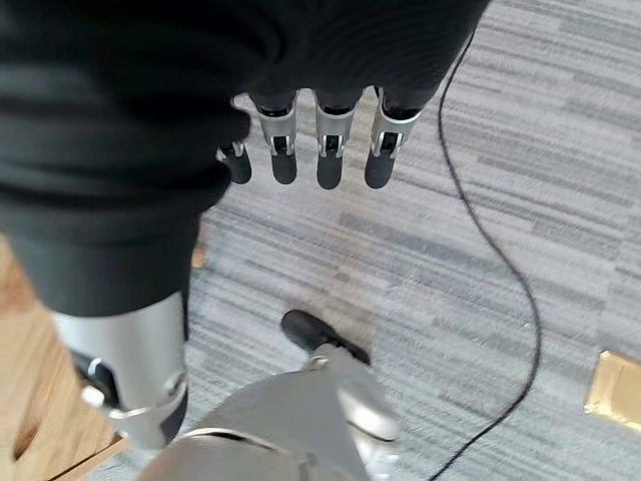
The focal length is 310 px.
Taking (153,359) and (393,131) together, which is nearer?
(153,359)

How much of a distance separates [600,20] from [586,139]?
250mm

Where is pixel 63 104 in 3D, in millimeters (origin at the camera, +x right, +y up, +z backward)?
(-34, 21, -44)

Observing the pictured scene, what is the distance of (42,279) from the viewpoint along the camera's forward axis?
0.061 meters

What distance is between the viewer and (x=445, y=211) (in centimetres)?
59.3

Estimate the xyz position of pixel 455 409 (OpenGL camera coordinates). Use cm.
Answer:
(26.2, -27.0, -55.2)

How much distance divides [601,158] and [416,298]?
414 millimetres

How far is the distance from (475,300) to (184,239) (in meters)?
0.606

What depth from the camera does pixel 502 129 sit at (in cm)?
59.4

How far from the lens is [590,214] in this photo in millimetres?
554

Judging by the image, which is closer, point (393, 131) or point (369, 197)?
point (393, 131)

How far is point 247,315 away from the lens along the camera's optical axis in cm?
63.0

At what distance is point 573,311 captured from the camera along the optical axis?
543 millimetres

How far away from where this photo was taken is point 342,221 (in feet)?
2.035

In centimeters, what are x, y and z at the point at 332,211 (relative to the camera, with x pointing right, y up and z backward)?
(5.3, 8.7, -62.6)

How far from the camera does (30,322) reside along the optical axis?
34.5 centimetres

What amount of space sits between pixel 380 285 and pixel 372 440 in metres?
0.299

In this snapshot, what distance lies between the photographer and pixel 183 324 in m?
0.083

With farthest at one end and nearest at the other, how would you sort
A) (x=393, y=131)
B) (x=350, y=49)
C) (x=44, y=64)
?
(x=393, y=131), (x=350, y=49), (x=44, y=64)

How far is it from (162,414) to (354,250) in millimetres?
546

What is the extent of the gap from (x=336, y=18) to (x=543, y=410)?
0.686 meters

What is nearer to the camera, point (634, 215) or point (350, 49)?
point (350, 49)

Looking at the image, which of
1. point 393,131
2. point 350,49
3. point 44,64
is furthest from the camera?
point 393,131
